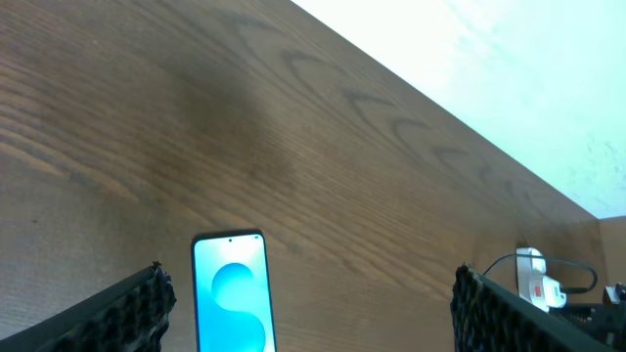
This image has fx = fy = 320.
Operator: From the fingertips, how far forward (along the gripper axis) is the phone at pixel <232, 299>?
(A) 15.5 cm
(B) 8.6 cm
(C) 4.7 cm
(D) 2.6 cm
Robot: (A)
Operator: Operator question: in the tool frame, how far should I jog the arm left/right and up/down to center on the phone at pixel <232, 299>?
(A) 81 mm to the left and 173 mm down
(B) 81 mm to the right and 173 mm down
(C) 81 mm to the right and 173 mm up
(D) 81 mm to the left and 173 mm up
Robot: (A)
